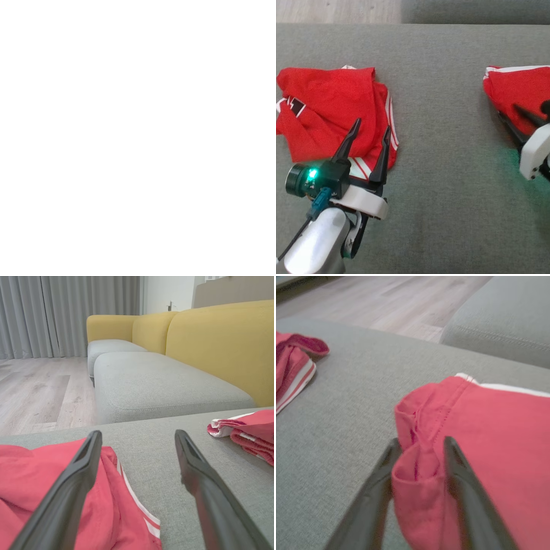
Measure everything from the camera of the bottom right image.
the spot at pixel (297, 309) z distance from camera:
156.4 centimeters.
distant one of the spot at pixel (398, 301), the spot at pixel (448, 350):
The spot at pixel (398, 301).
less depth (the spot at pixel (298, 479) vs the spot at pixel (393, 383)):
The spot at pixel (298, 479).
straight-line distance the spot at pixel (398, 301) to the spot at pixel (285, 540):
163.5 centimeters.
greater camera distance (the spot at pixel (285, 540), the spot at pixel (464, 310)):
The spot at pixel (464, 310).
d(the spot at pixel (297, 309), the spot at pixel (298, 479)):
184.5 centimeters.
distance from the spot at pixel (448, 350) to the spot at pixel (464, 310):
23.2 centimeters.
